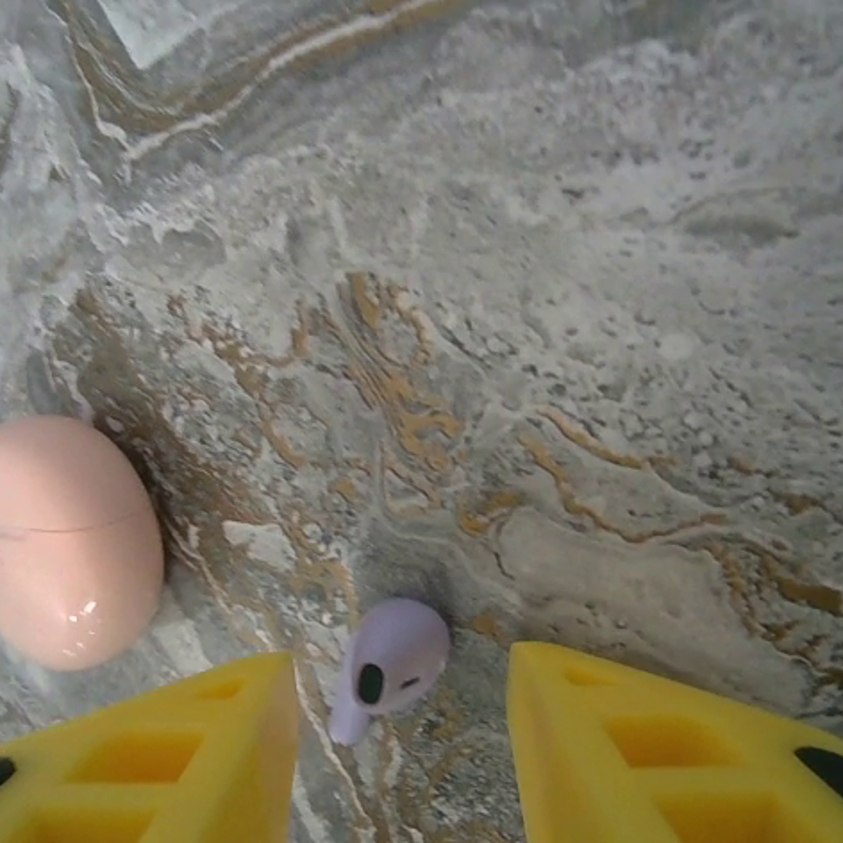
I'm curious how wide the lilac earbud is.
Maybe 1.2cm.
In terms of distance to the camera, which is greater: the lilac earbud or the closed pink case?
I'd go with the closed pink case.
